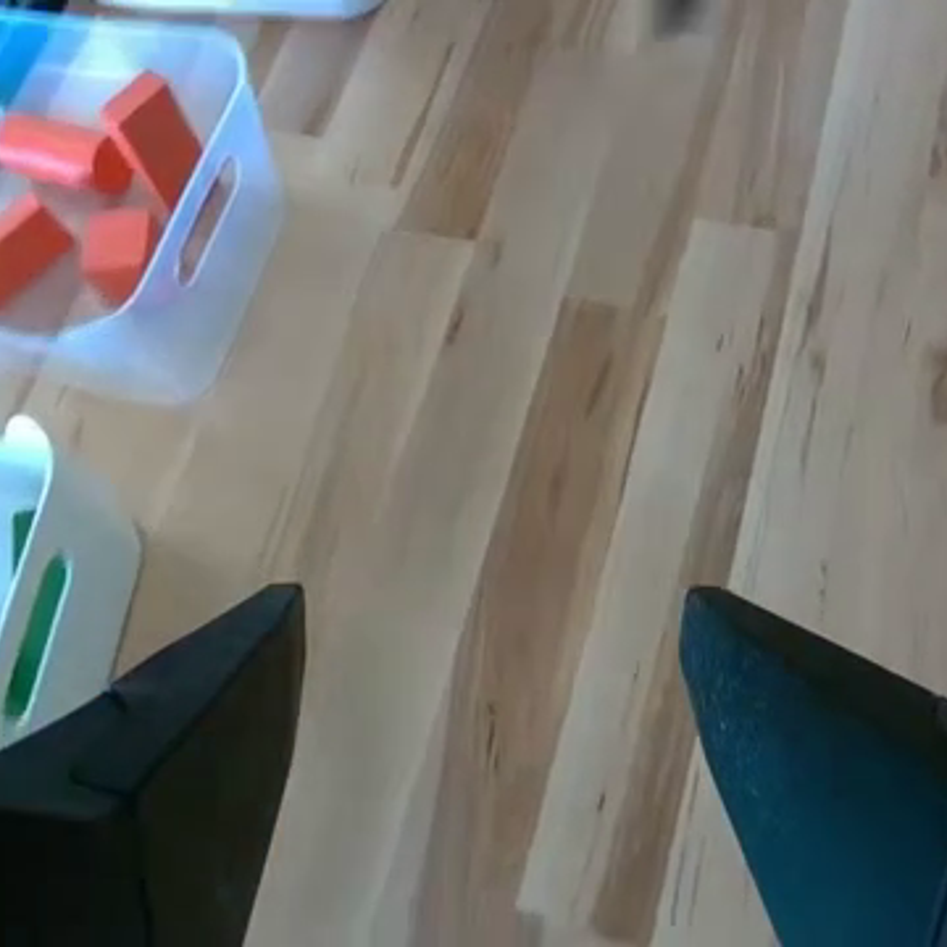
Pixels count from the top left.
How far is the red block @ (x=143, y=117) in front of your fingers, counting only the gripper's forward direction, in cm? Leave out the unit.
29.0
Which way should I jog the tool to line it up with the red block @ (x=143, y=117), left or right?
left
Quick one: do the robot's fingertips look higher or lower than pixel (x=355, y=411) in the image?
lower
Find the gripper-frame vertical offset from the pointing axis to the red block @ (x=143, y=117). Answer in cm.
7.8 up
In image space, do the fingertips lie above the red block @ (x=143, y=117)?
no
